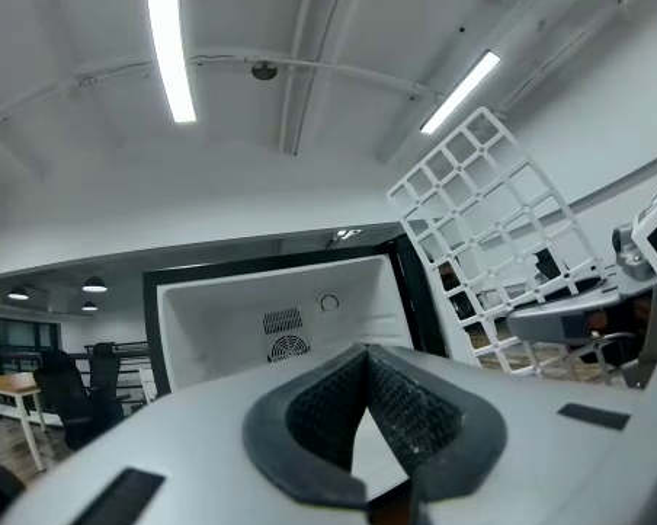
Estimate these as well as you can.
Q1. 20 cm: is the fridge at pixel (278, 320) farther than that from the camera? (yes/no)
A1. yes

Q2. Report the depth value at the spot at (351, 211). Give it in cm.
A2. 312.5 cm

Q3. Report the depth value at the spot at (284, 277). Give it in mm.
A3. 345 mm

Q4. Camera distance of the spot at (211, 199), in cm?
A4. 258.3 cm

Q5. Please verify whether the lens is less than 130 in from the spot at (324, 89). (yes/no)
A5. yes

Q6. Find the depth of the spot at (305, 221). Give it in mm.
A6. 2909 mm

